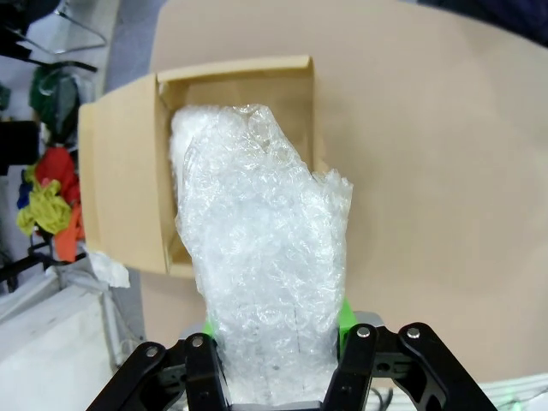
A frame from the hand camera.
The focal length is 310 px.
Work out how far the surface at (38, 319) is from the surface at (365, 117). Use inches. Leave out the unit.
63.1
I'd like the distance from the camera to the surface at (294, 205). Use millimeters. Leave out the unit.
110
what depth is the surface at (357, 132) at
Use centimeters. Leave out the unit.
38.9
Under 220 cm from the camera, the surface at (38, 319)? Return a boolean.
True
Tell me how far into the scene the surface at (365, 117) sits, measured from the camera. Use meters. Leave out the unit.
0.385
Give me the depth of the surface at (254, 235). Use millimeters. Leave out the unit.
110
